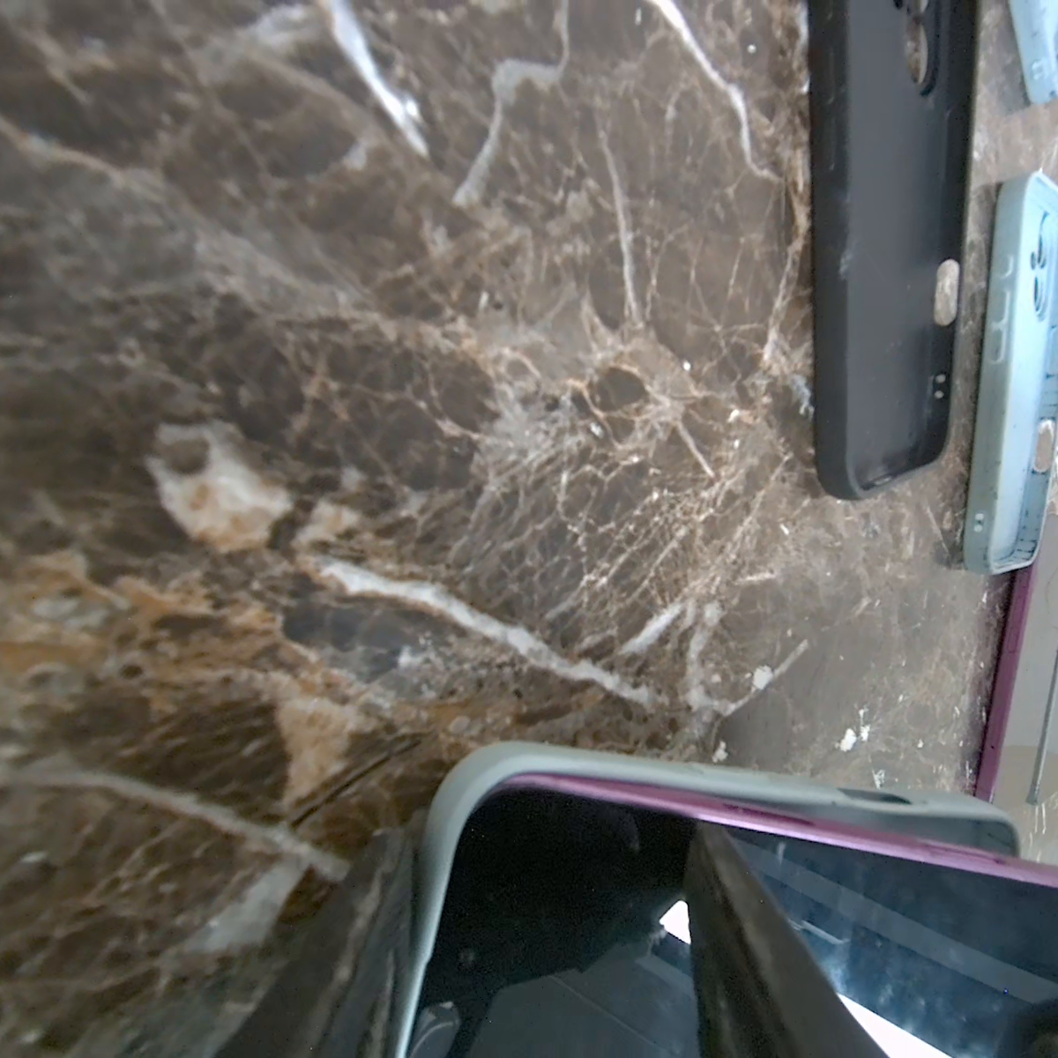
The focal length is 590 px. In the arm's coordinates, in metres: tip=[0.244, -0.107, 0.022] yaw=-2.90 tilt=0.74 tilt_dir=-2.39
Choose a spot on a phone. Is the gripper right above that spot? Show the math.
Phone: pixel (557, 979)
Going straight down, the gripper lands at: (512, 845)
Gap right in the image ≈ 0.006 m
Gap up in the image ≈ -0.025 m
Image right, in the arm's axes = (cos(yaw), sin(yaw)) = (cos(-2.90), sin(-2.90)) = (-0.971, -0.239)
Image up, in the arm's axes = (-sin(yaw), cos(yaw)) = (0.239, -0.971)
Move = gap right · image right + gap up · image up = 0.006 · (-0.971, -0.239) + (-0.025) · (0.239, -0.971) = (-0.012, 0.023) m
New position = tip + move = (0.244, -0.107) + (-0.012, 0.023) = (0.232, -0.084) m
Distance to move = √((-0.012)² + 0.023²) = 0.026 m
Lined up (within 0.02 m)? 0.026 ≥ 0.02, so no
